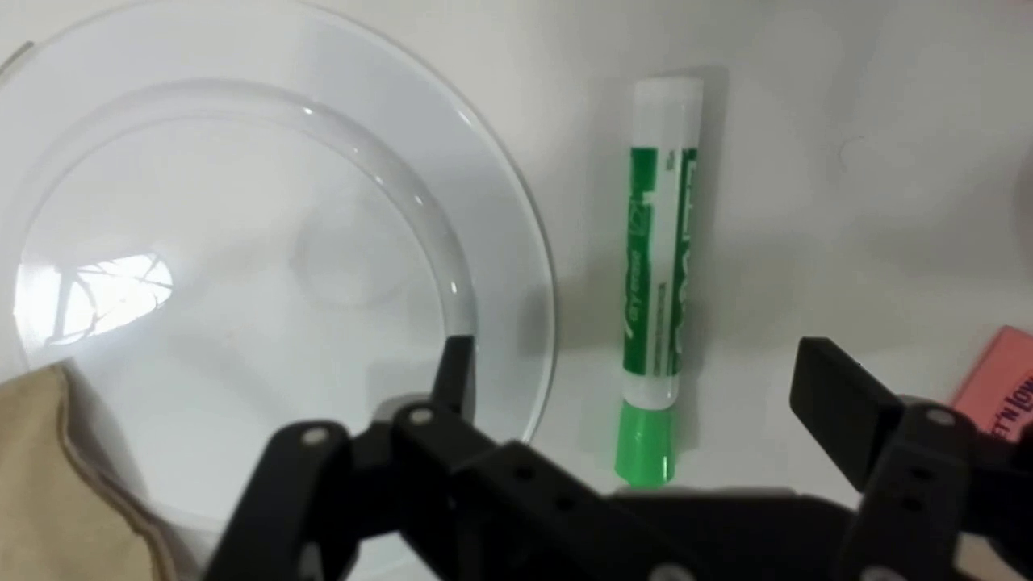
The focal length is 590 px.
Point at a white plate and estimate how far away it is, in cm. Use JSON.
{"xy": [270, 227], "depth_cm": 17.0}
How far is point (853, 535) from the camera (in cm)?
7.6
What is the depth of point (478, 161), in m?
0.167
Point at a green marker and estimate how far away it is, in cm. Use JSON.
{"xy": [668, 98], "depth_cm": 15.7}
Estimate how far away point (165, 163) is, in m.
0.166
